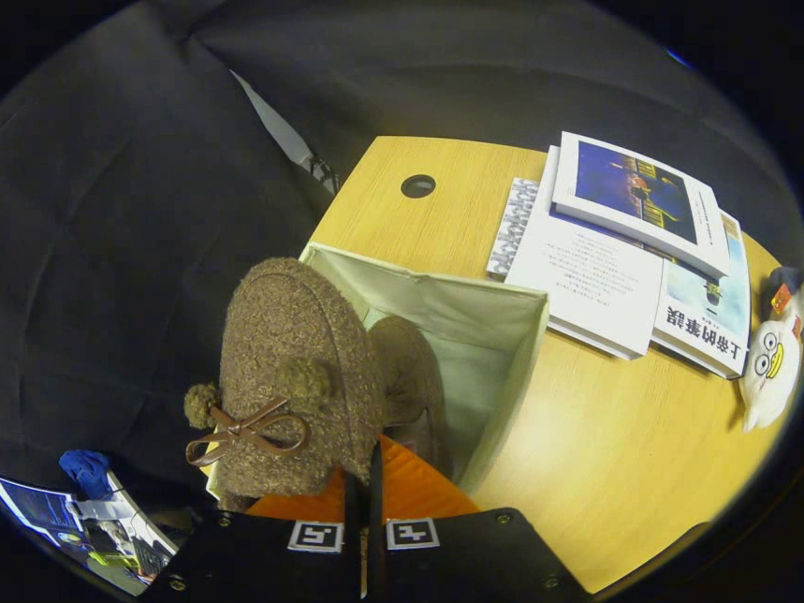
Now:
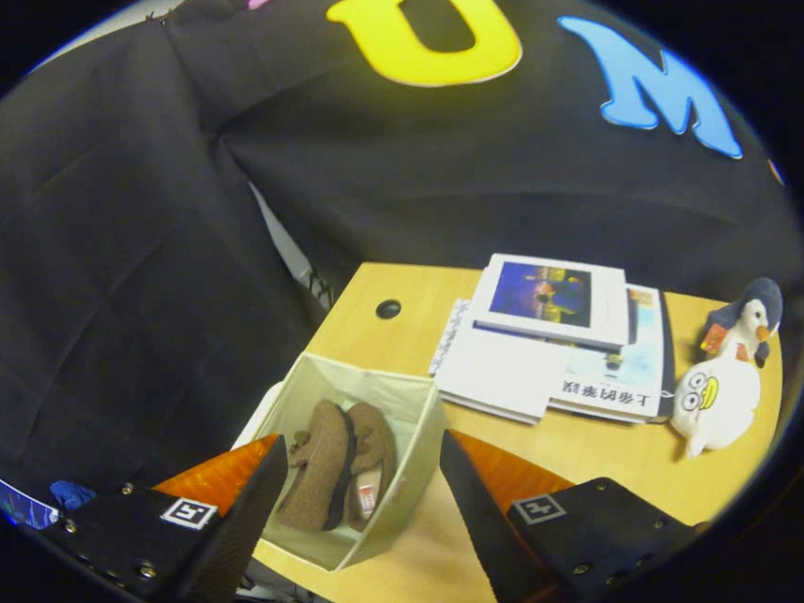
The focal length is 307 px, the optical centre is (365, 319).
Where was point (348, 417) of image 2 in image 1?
[376, 339]
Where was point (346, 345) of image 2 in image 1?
[365, 231]
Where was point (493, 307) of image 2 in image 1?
[579, 192]
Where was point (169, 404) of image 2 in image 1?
[159, 331]
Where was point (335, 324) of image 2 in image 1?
[347, 205]
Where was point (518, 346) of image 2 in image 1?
[612, 250]
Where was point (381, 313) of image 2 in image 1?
[408, 190]
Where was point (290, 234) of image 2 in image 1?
[283, 115]
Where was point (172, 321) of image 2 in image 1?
[147, 233]
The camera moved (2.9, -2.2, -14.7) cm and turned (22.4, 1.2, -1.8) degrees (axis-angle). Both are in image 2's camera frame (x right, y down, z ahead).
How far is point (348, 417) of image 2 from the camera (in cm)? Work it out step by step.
Match in image 1: (376, 339)
Lens distortion: too large to triangulate
Depth by eye ≈ 42.0 cm
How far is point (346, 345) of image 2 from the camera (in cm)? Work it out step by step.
Match in image 1: (365, 231)
Lens distortion: too large to triangulate
Depth by eye ≈ 58.7 cm
